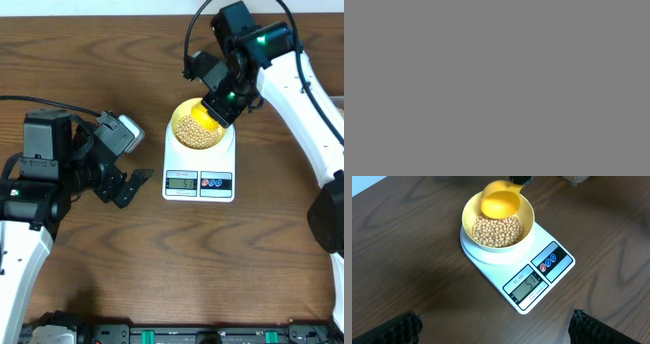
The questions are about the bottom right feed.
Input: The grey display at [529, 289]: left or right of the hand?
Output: Right
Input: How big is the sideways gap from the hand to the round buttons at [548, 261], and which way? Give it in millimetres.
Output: 99 millimetres to the right
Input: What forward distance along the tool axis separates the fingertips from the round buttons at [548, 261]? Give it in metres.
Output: 0.202 metres
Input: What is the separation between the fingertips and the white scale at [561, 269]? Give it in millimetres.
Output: 239 millimetres
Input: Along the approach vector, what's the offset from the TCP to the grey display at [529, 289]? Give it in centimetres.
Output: 16.7 centimetres
